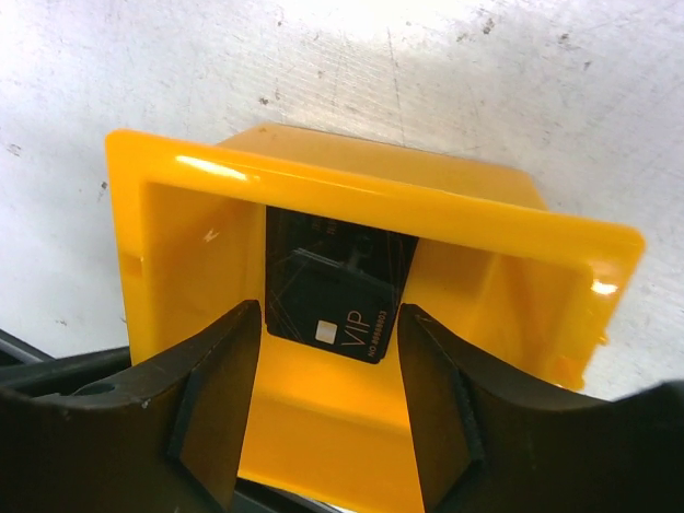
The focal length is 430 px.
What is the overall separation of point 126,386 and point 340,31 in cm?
13.5

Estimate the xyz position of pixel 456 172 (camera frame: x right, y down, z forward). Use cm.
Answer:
(3.8, -2.8, 14.3)

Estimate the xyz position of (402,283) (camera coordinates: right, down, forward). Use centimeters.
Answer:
(2.3, 1.0, 16.6)

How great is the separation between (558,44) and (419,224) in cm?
9.4

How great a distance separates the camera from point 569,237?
0.278 ft

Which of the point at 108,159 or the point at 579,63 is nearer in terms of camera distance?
the point at 108,159

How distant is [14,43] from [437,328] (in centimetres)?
21.8

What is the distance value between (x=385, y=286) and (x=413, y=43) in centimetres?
8.7

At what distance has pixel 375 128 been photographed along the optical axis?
0.164 meters

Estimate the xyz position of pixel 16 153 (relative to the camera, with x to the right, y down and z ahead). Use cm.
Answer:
(-16.5, -5.2, 21.4)

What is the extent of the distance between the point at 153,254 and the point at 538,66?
0.439 feet

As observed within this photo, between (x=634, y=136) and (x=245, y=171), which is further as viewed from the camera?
(x=634, y=136)

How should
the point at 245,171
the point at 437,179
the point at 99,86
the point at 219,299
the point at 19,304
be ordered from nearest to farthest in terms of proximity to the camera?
1. the point at 245,171
2. the point at 437,179
3. the point at 219,299
4. the point at 99,86
5. the point at 19,304

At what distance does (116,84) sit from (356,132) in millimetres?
108

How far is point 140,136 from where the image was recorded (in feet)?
0.319

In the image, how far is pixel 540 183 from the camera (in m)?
0.157

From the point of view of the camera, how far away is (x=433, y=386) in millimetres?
98

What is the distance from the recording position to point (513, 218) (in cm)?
8.5

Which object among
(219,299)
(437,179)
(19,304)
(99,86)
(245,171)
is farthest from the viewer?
(19,304)

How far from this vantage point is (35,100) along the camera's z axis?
0.198 metres

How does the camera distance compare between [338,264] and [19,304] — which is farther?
[19,304]

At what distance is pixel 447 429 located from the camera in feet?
0.287

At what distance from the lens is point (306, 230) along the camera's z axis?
16.1cm
